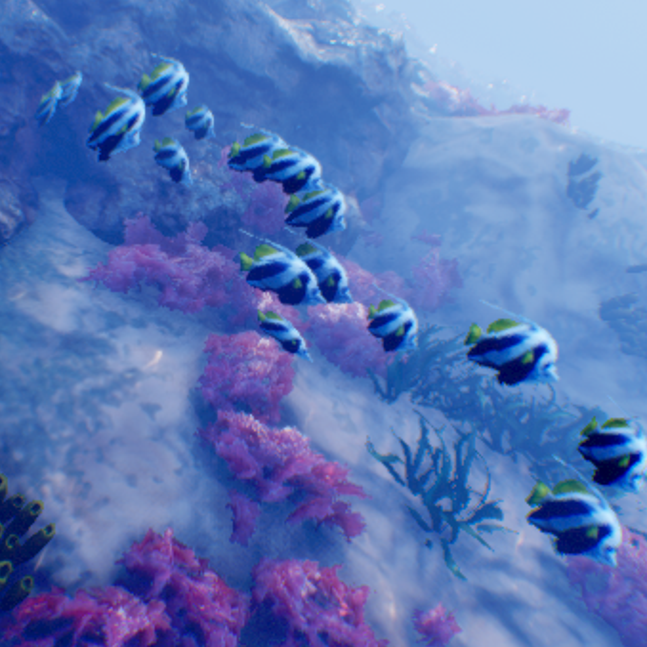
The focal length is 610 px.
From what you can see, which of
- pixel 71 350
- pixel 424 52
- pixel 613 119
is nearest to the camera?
pixel 71 350

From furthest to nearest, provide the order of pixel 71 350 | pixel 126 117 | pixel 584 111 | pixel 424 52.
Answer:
pixel 584 111 → pixel 424 52 → pixel 71 350 → pixel 126 117

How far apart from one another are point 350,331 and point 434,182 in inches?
214

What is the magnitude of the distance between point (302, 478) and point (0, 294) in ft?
11.9

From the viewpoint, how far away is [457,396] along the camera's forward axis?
1006 cm

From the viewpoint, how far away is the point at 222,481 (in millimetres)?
6076

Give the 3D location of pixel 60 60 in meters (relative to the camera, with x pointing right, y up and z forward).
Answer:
(-3.43, 3.43, 7.26)

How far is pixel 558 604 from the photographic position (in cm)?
741

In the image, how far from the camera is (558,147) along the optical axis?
12929 millimetres

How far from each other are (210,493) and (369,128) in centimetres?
786

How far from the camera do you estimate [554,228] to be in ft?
40.9

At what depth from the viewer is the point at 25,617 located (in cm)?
446

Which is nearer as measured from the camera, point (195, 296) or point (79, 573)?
point (79, 573)

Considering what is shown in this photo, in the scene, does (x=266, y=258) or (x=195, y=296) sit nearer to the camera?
(x=266, y=258)

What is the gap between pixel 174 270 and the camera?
698 cm

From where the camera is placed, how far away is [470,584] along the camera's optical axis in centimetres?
706

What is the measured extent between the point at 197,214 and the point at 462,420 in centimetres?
495

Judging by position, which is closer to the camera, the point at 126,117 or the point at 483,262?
the point at 126,117

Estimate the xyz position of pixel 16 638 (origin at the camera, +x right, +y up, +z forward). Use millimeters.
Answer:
(-2259, -2273, 4452)

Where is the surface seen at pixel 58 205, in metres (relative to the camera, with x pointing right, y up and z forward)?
(-3.53, 1.58, 7.60)

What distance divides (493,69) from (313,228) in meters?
62.4

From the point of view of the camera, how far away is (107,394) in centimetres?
593

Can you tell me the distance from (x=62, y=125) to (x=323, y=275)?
4.84 metres
